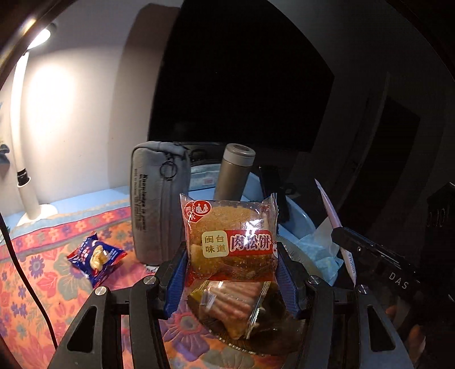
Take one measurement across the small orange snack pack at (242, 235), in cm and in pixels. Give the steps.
Real span ~ 5.4 cm
Edges: (186, 239), (275, 234)
Span in pixels = sqrt((275 - 186)**2 + (239 - 234)**2) = 89 px
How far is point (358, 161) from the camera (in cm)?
119.3
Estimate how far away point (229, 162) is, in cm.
36.7
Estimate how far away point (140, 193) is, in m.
0.22
